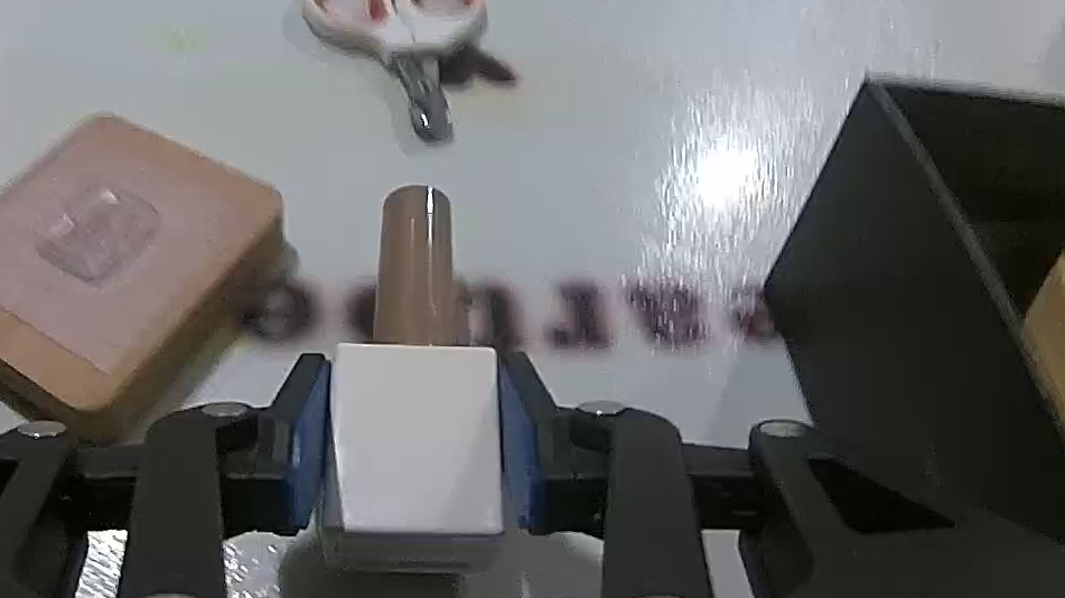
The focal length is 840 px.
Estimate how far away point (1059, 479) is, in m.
0.096
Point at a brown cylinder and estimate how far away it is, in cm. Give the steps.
Location: (419, 299)
Edge pixels: (379, 264), (451, 264)
Span in pixels = 451 − 379 = 72 px
Actual span ≈ 1.4 cm
Distance = focal length × actual span ÷ span in pixels = 840 × 1.4 ÷ 72 = 16.3 cm
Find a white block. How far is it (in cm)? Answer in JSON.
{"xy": [413, 496], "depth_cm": 11.8}
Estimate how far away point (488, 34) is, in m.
0.288
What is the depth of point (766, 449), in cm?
8.8
